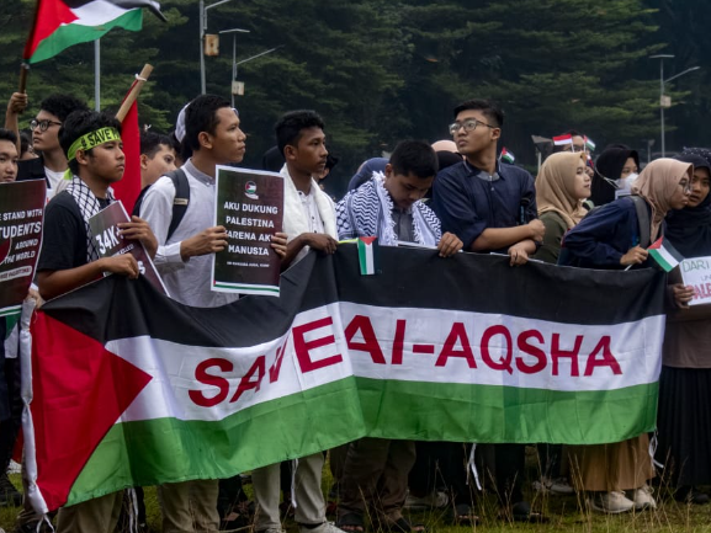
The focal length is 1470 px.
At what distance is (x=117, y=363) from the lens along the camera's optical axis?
610 cm

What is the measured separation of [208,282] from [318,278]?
628mm

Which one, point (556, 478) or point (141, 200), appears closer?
point (141, 200)

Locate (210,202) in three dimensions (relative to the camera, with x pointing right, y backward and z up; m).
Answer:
(-0.65, -6.59, 0.29)

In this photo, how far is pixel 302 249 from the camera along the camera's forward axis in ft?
22.9

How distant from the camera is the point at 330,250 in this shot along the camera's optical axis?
6.96 meters

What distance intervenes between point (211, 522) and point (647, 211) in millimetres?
3052

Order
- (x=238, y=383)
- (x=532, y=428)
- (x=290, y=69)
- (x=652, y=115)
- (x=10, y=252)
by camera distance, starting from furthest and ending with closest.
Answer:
(x=652, y=115), (x=290, y=69), (x=532, y=428), (x=238, y=383), (x=10, y=252)

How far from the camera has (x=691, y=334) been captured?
8.25 meters

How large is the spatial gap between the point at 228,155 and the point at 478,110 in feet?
5.71

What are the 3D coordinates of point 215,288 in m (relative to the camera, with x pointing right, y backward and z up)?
(-0.60, -6.29, -0.09)

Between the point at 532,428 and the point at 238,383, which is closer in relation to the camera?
the point at 238,383

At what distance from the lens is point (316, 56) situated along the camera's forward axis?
204 feet

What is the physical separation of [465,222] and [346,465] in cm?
144

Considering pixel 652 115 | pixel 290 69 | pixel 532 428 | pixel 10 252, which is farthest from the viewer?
pixel 652 115

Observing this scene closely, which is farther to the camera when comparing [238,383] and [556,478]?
[556,478]

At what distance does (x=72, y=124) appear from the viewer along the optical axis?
20.2ft

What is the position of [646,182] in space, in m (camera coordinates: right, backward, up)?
(1.60, -8.07, 0.46)

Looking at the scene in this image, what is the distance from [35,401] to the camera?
5.86m

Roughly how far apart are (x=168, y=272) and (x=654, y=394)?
302cm

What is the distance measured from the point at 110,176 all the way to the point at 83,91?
43.4 metres

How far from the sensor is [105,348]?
19.9 feet

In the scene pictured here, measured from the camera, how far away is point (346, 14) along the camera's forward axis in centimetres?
6459
